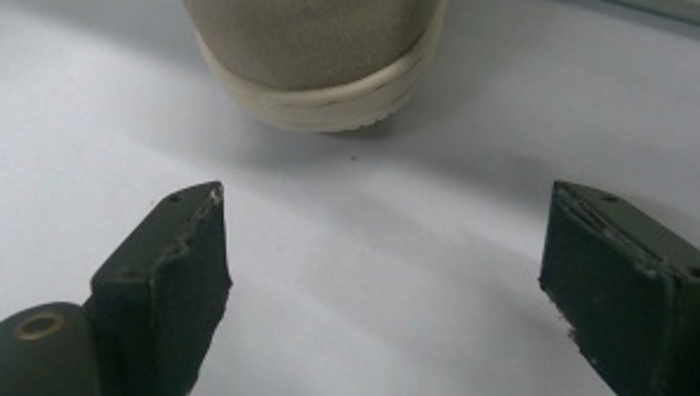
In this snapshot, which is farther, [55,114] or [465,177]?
[55,114]

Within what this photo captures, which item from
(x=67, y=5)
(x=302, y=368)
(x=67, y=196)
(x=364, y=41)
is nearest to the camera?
(x=364, y=41)

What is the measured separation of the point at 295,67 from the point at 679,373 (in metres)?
0.08

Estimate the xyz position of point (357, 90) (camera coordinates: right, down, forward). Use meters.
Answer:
(0.001, -0.023, 0.108)

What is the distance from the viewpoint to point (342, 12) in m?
0.09

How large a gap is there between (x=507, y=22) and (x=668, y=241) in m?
0.09

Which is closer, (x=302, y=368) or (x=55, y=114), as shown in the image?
(x=302, y=368)

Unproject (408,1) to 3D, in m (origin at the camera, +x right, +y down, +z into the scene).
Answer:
(0.011, -0.038, 0.097)

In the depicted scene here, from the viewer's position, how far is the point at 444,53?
14.2cm

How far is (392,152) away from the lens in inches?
5.29

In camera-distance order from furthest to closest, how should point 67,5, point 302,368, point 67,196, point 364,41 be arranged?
1. point 67,5
2. point 67,196
3. point 302,368
4. point 364,41

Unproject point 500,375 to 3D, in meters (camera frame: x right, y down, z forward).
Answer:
(0.033, 0.039, 0.113)

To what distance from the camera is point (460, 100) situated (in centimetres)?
13.6

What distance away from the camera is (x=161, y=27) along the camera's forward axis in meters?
0.16

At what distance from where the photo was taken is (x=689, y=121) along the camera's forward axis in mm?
126

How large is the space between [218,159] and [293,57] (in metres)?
0.05

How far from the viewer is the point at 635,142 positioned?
0.413 feet

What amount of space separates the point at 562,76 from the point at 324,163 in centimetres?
6.7

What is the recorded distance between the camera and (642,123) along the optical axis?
0.13 meters

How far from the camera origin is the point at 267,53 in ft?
0.33

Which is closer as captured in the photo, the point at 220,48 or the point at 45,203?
the point at 220,48

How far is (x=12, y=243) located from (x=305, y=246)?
0.277 ft

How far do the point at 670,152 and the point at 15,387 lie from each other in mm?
136
